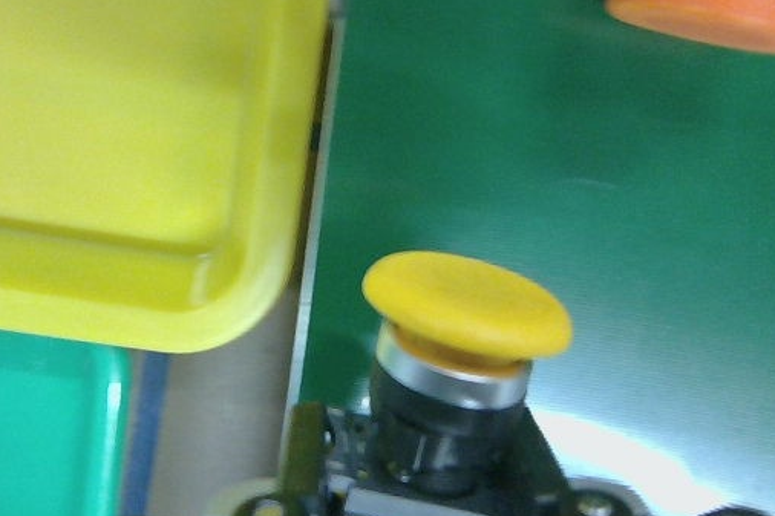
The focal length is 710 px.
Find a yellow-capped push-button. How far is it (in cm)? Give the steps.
Pixel: (454, 302)
Endpoints: (364, 294), (570, 324)
Span in the image = sqrt((570 - 364)**2 + (324 - 294)**2) = 208 px
Actual span ~ 4.0 cm
Depth = focal length * actual span / span in the image = 710 * 4.0 / 208 = 13.7 cm
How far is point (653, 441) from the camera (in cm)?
19.7
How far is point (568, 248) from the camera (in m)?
0.186
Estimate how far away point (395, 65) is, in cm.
17.6
